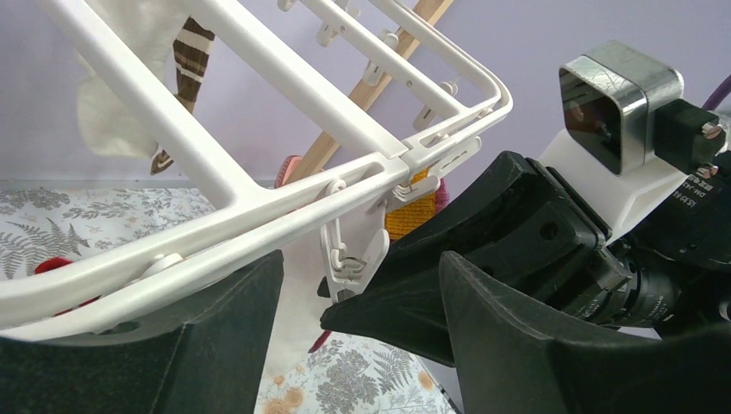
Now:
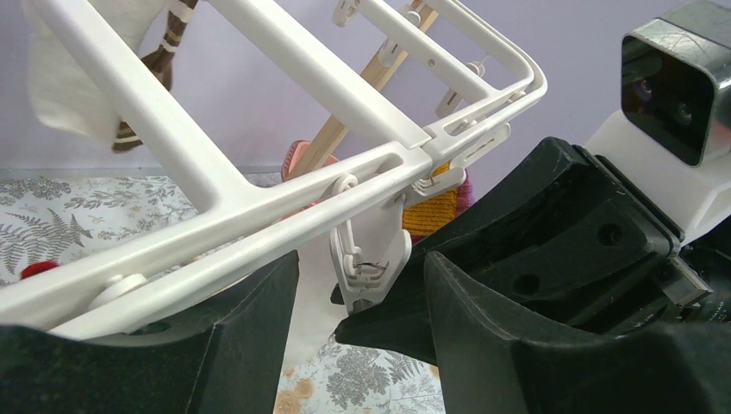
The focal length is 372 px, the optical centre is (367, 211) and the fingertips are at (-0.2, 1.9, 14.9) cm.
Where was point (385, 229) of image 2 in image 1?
[368, 231]
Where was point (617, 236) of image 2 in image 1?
[555, 232]
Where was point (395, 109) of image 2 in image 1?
[377, 125]
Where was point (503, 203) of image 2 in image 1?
[468, 208]
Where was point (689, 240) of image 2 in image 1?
[616, 236]
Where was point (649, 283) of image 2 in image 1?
[584, 272]
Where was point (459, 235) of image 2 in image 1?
[429, 235]
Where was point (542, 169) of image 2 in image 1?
[499, 178]
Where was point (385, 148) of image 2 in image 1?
[369, 158]
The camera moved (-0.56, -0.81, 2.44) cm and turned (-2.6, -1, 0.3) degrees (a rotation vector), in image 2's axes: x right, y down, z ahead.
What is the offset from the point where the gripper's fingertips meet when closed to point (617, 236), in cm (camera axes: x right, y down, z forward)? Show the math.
Same point in image 1: (555, 232)
Lens distortion: small
Without the rotation = (555, 232) rotated by (2.6, 1, -0.3) degrees = (563, 214)
Parallax in x = 563 - 617 = -54 px
Pixels from centre = 563 - 367 = 196 px
Depth = (focal length * move right - pixels from centre * move ahead) / parallax = (372 * (-0.56) - 196 * 2.44) / (-54) = (-208.32 - 478.24) / (-54) = -686.56 / (-54) = 12.7 cm
Right of the camera: about 8.7 cm
Down from the camera: about 0.9 cm
Offset = (right, down, depth) - fingertips = (8.7, 0.9, 12.7) - (-0.2, 1.9, 14.9) = (8.9, -1.0, -2.2) cm
If I closed now, would that point be between the fingertips? no
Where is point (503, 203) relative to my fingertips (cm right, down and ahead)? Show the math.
Same point in image 1: (468, 208)
Lens distortion: small
Without the rotation = (468, 208) rotated by (2.6, 1, -0.3) degrees = (475, 190)
Parallax in x = 475 - 503 = -28 px
Pixels from centre = 475 - 367 = 108 px
Depth = (focal length * move right - pixels from centre * move ahead) / parallax = (372 * (-0.56) - 108 * 2.44) / (-28) = (-208.32 - 263.52) / (-28) = -471.84 / (-28) = 16.9 cm
Right of the camera = (x - centre x) * depth / focal length = (503 - 367) * 16.9 / 372 = 6.2 cm
Down from the camera = (y - centre y) * depth / focal length = (203 - 211) * 16.9 / 372 = -0.4 cm
Offset = (right, down, depth) - fingertips = (6.2, -0.4, 16.9) - (-0.2, 1.9, 14.9) = (6.4, -2.3, 2.0) cm
If I closed now, would that point be between the fingertips? no
